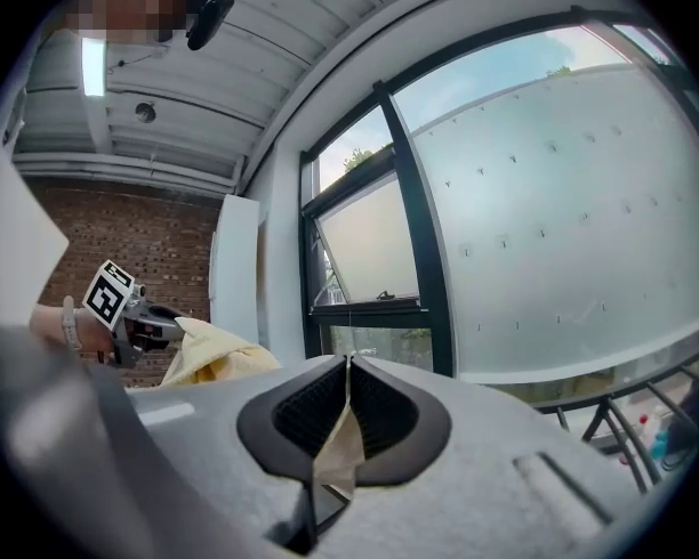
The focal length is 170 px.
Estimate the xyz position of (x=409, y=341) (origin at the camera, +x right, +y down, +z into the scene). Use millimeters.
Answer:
(300, 315, 821)

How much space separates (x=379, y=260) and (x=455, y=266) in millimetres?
441

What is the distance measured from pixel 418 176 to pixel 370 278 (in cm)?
62.7

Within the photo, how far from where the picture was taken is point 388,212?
93.8 cm

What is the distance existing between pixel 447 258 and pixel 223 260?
1.17 metres

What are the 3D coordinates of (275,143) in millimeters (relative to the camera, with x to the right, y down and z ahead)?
(-697, -1280, 1283)

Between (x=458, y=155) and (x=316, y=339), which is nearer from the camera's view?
(x=458, y=155)

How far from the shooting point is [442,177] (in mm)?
666

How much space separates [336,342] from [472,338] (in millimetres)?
906

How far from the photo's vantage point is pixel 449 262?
663mm

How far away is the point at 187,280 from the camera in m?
1.42

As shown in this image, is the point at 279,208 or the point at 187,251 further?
the point at 187,251

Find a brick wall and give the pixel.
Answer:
[137, 234]

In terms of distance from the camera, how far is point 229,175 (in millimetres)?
1729

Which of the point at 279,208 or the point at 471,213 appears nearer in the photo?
the point at 471,213

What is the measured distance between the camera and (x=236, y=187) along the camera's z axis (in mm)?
1633

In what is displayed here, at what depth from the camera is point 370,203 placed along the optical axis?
1.03m

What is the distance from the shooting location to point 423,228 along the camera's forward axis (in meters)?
0.64
